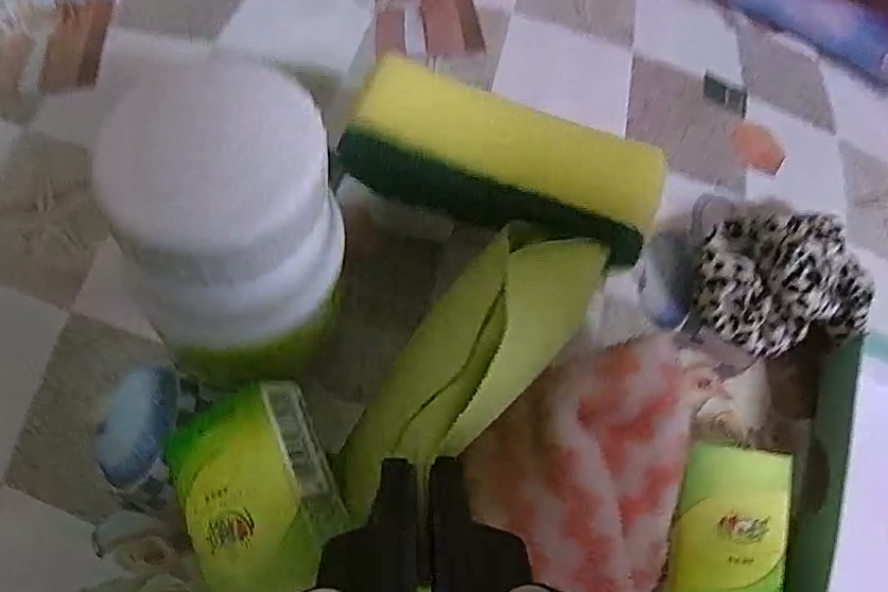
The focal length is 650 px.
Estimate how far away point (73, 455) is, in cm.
19.3
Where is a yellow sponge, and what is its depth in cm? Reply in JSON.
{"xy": [428, 138], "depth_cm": 17.5}
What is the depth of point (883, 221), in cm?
26.8
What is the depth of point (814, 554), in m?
0.185
